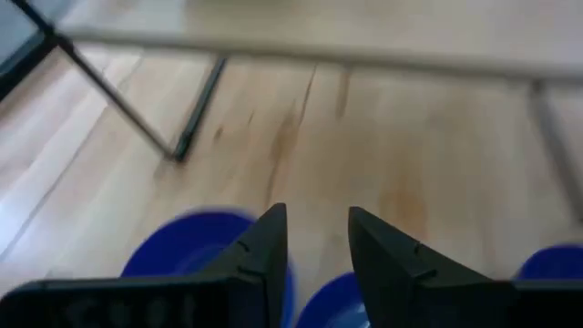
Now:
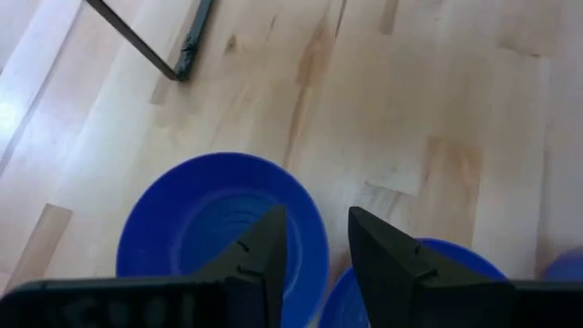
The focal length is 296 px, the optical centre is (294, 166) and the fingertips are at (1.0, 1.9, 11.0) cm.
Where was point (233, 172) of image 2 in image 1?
[217, 231]
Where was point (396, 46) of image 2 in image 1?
[349, 128]
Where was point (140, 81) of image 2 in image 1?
[143, 165]
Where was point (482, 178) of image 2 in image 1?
[428, 221]
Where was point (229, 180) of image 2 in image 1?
[213, 239]
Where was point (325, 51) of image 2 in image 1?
[293, 133]
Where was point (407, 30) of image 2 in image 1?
[356, 115]
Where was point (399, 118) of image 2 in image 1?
[354, 180]
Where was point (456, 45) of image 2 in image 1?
[394, 124]
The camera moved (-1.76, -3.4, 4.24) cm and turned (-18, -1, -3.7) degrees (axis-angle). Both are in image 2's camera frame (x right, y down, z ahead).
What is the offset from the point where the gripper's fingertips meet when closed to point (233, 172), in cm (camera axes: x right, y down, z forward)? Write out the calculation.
In image 1: (217, 231)
Lens distortion: small
Corrected for the turn = (217, 231) rotated by (18, 1, 3.7) degrees = (223, 132)
Parallax in y = 132 - 172 = -40 px
Pixels from centre = 132 - 166 = -34 px
Depth = (focal length * move down - pixels from centre * move ahead) / parallax = (296 * (-3.4) - (-34) * 4.24) / (-40) = (-1006.4 - (-144.16)) / (-40) = -862.24 / (-40) = 21.6 cm
Right of the camera = (x - centre x) * depth / focal length = (233 - 294) * 21.6 / 296 = -4.5 cm
Down from the camera = (y - centre y) * depth / focal length = (172 - 166) * 21.6 / 296 = 0.4 cm
Offset = (right, down, depth) - fingertips = (-4.5, 0.4, 21.6) - (1.0, 1.9, 11.0) = (-5.5, -1.5, 10.6) cm
Between the fingers? no
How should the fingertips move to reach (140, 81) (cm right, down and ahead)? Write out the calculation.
In image 1: (143, 165)
Lens distortion: small
Corrected for the turn = (143, 165) rotated by (18, 1, 3.7) degrees = (144, 59)
Parallax in y = 59 - 81 = -22 px
Pixels from centre = 59 - 166 = -107 px
Depth = (focal length * move down - pixels from centre * move ahead) / parallax = (296 * (-3.4) - (-107) * 4.24) / (-22) = (-1006.4 - (-453.68)) / (-22) = -552.72 / (-22) = 25.1 cm
Right of the camera = (x - centre x) * depth / focal length = (140 - 294) * 25.1 / 296 = -13.1 cm
Down from the camera = (y - centre y) * depth / focal length = (81 - 166) * 25.1 / 296 = -7.2 cm
Offset = (right, down, depth) - fingertips = (-13.1, -7.2, 25.1) - (1.0, 1.9, 11.0) = (-14.1, -9.1, 14.1) cm
Between the fingers? no
